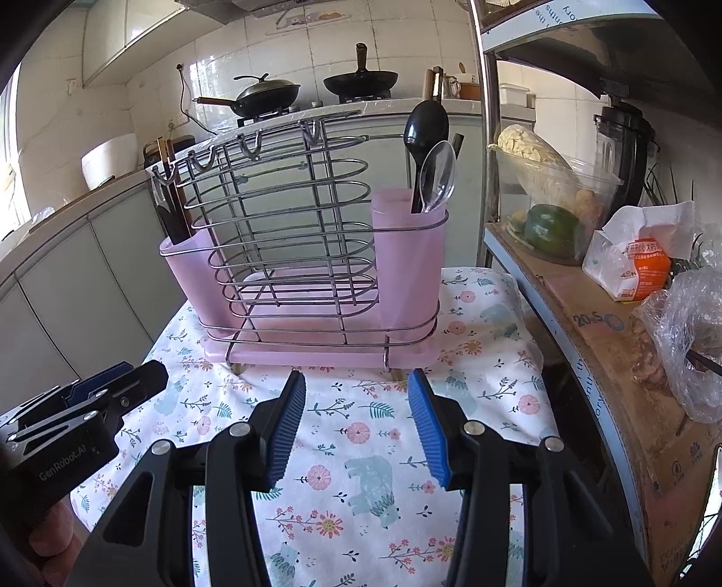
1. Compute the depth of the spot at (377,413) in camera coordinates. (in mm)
243 mm
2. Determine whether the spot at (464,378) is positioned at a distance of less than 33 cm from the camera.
Yes
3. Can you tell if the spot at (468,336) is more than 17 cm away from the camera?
Yes
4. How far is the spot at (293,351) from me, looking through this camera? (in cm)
26.8 cm
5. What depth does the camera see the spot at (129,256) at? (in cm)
77.3 cm
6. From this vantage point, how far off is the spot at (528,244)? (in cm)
37.5 cm
